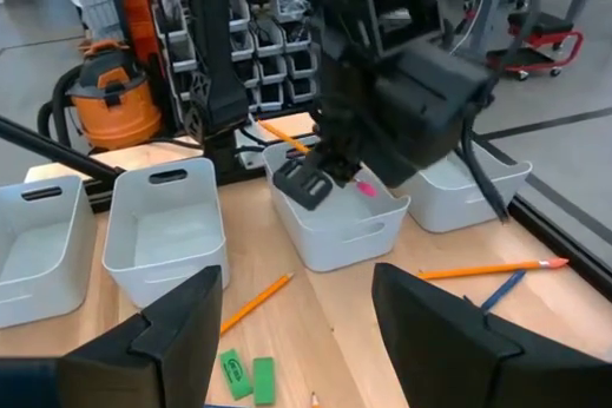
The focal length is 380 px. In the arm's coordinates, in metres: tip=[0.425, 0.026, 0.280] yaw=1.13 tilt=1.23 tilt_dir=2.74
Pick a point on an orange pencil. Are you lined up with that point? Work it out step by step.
Orange pencil: at (314, 406)
Where the gripper would land if it went straight down: below the image
Error right in the image ≈ 0.007 m
Error up in the image ≈ 0.085 m
Image right, in the arm's axes = (cos(yaw), sin(yaw)) = (cos(1.13), sin(1.13)) = (0.427, 0.904)
Image up, in the arm's axes = (-sin(yaw), cos(yaw)) = (-0.904, 0.427)
Move = error right × image right + error up × image up = 0.007 × (0.427, 0.904) + 0.085 × (-0.904, 0.427) = (-0.074, 0.043) m
New position = tip + move = (0.425, 0.026) + (-0.074, 0.043) = (0.351, 0.069) m
Distance to move = √((-0.074)² + 0.043²) = 0.086 m
Lined up (within 0.02 m)? 0.086 ≥ 0.02, so no
